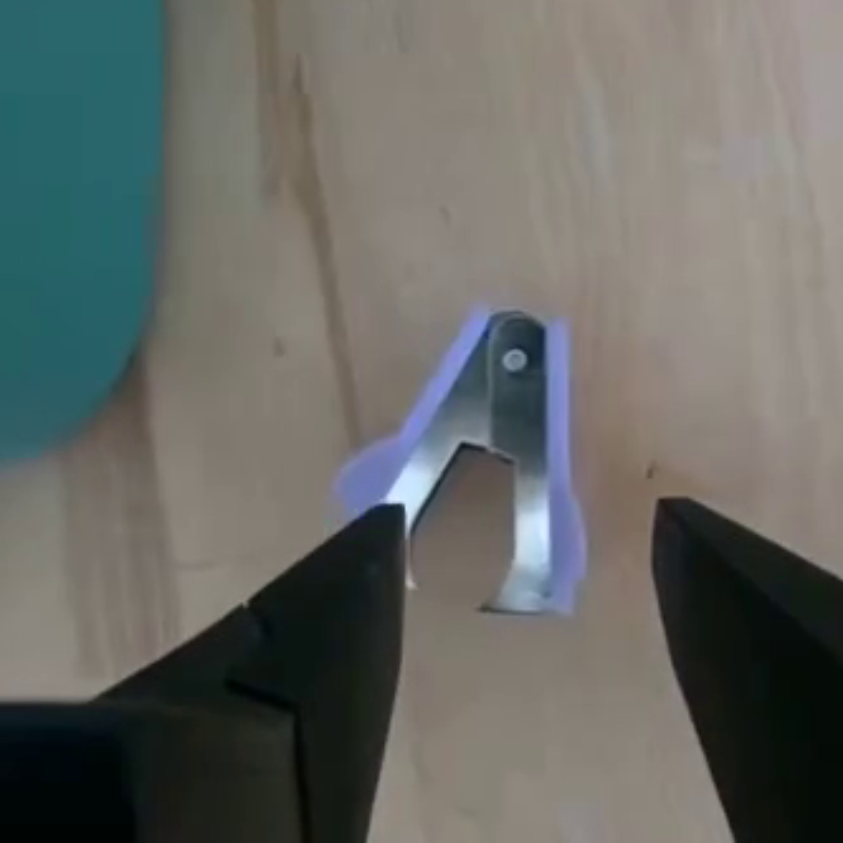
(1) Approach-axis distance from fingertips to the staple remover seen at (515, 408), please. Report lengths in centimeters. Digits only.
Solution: 4.4
